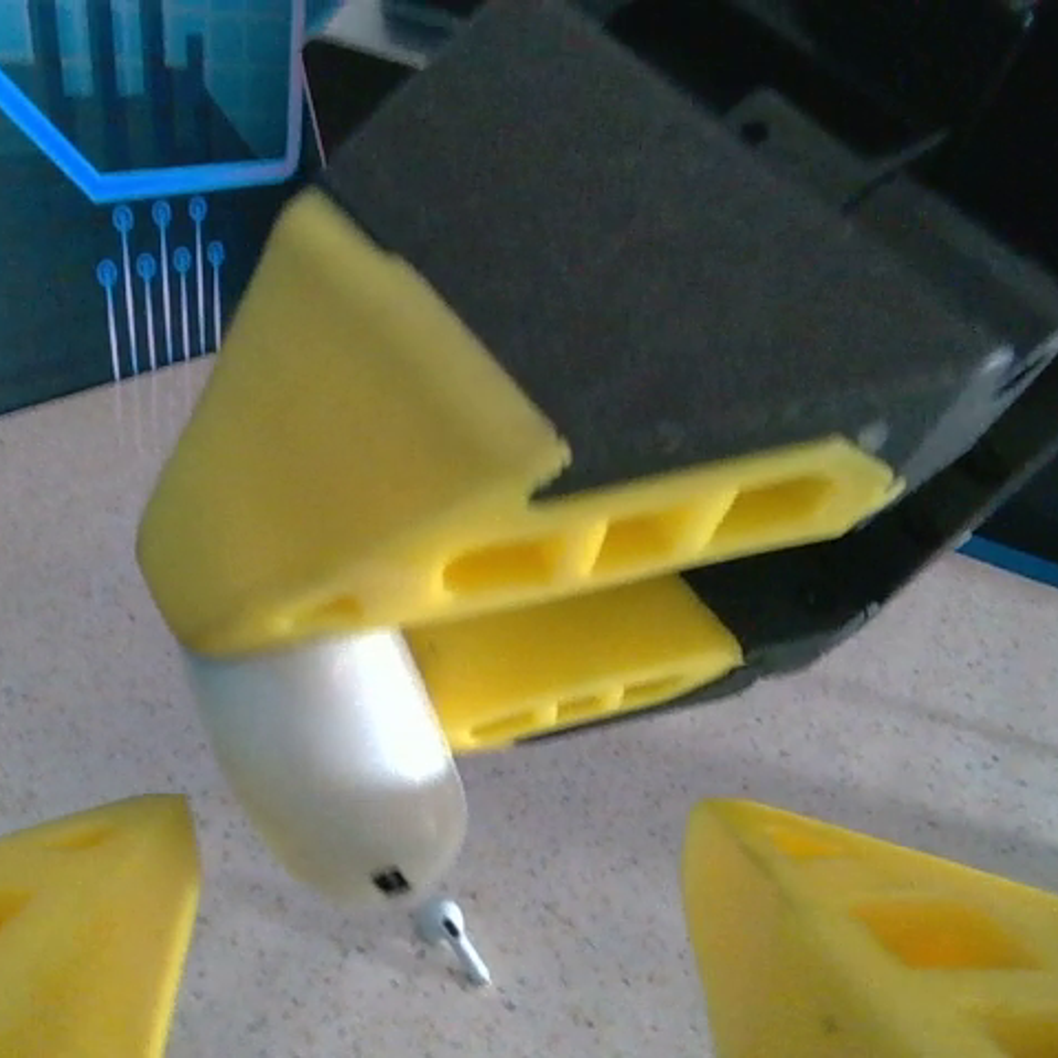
width (the case) ... 0.02m
distance camera to the case ... 0.07m
